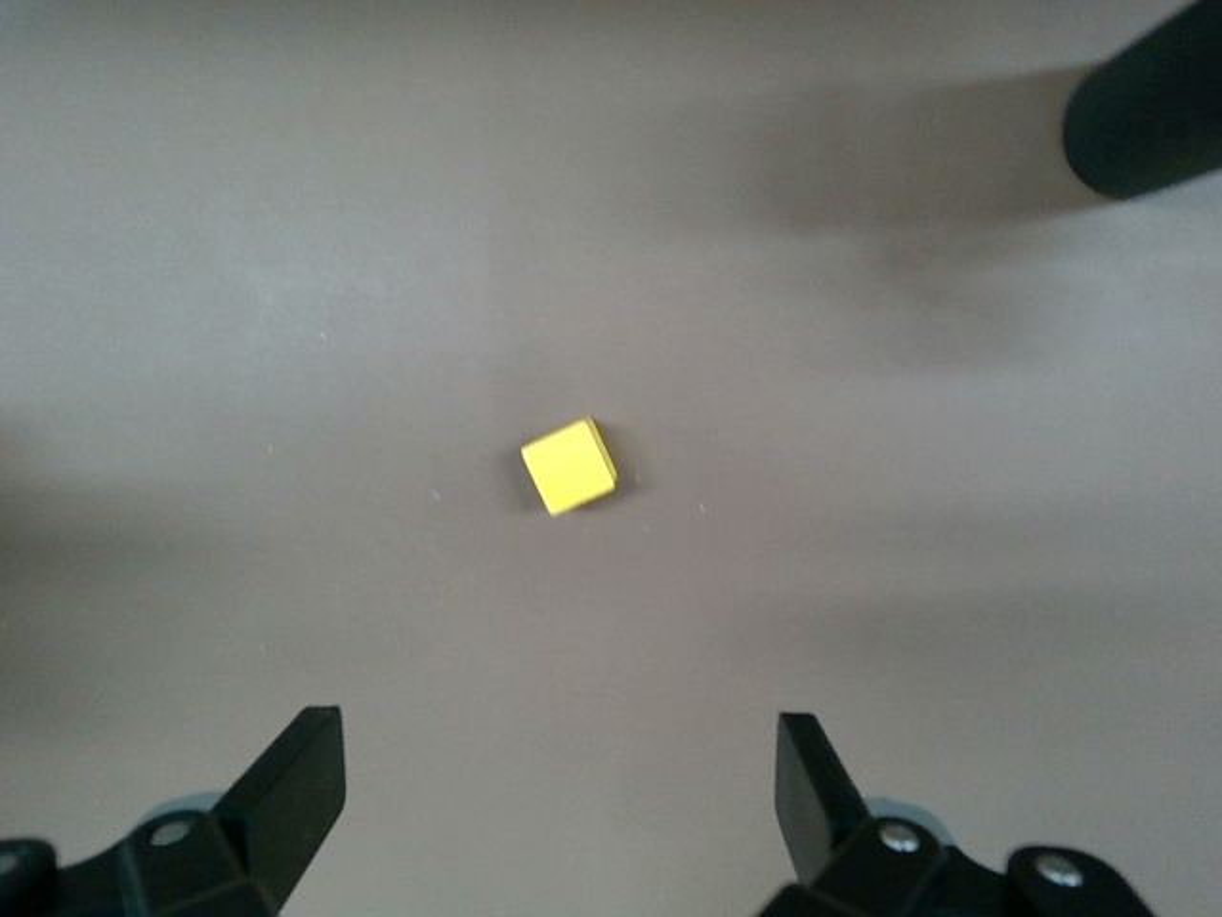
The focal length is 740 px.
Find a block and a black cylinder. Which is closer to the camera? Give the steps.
Block: at (569, 467), depth ~ 50.7 cm
Black cylinder: at (1142, 119), depth ~ 42.5 cm
Compare the depths: 42.5 < 50.7
Closer: black cylinder
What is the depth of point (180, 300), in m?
0.544
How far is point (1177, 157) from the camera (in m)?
0.424
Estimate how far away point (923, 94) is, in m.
0.502
